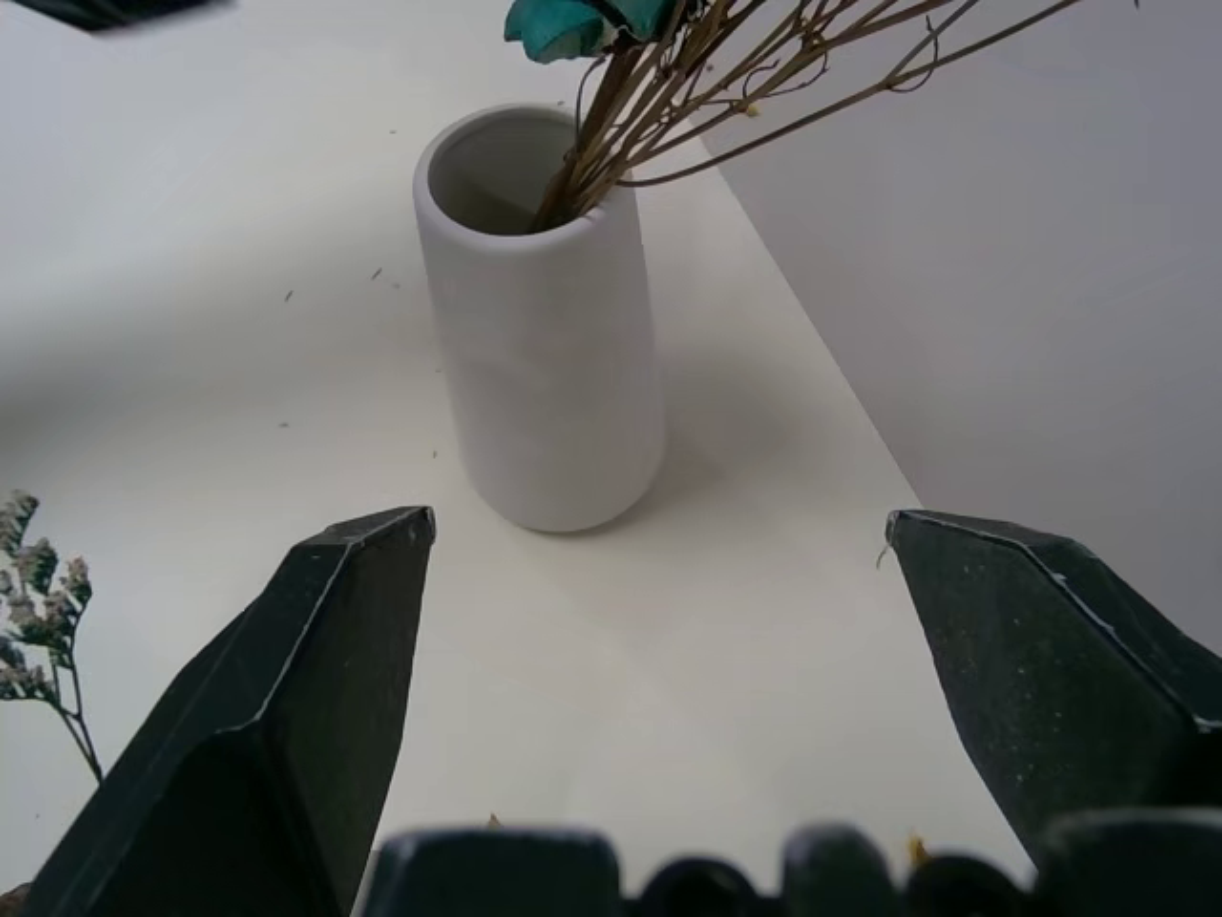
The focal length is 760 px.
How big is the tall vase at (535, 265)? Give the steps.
Physical size ≈ 14.7 cm
Edges: (508, 108), (581, 527)
Size in pixels = √((581 - 508)² + (527 - 108)²) = 425 px
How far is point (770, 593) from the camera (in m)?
0.285
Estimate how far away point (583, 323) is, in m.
0.210
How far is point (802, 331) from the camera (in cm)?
35.0
